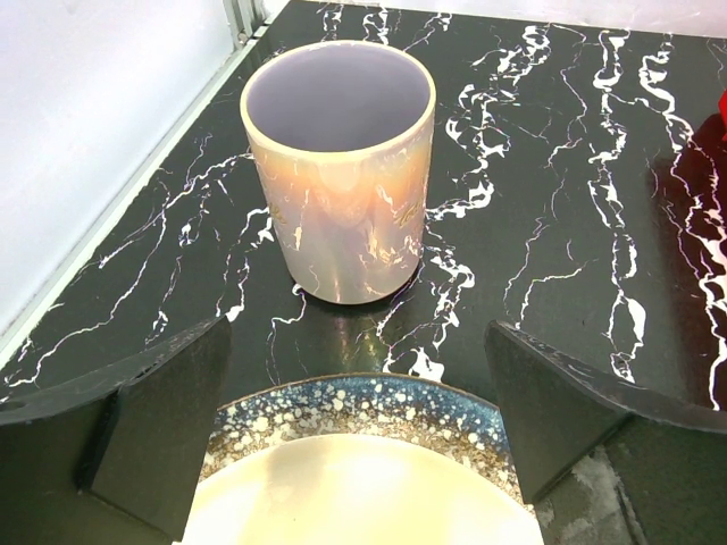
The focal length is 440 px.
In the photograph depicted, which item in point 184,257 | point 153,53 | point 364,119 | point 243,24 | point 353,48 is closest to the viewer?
point 353,48

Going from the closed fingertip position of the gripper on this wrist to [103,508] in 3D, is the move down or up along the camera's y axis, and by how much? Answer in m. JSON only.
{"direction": "down", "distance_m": 0.022}

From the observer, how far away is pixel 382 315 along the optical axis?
26.1 cm

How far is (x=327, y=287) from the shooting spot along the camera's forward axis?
0.824ft

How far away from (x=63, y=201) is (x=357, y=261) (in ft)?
0.868

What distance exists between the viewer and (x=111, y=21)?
13.90 inches

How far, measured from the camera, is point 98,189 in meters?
0.375

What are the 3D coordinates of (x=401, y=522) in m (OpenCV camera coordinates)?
(0.016, 0.107, 0.191)

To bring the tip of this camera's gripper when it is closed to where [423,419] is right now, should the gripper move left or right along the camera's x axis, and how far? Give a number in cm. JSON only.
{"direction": "right", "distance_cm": 3.0}

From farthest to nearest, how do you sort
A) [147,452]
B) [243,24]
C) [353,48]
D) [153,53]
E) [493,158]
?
[243,24], [153,53], [493,158], [353,48], [147,452]

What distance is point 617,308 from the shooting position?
10.11 inches

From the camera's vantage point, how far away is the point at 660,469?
6.2 centimetres

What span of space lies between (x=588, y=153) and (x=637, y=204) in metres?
0.057

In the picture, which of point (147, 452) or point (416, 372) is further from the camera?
point (416, 372)

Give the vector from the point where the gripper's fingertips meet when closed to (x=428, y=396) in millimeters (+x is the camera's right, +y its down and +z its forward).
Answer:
(32, 38, 63)

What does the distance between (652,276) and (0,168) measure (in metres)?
0.427

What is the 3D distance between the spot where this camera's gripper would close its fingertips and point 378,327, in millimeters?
108

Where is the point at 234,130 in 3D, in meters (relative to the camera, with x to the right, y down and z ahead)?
(-0.109, -0.122, 0.367)

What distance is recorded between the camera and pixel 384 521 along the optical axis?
191 mm

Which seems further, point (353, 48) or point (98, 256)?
point (98, 256)

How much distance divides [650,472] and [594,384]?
29mm

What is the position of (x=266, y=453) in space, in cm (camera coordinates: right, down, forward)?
(-4.6, 8.3, 20.7)

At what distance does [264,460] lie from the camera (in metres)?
0.206

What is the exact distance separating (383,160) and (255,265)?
137mm

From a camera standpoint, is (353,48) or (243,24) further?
(243,24)

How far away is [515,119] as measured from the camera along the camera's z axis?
1.180 feet

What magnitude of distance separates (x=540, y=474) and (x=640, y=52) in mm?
453
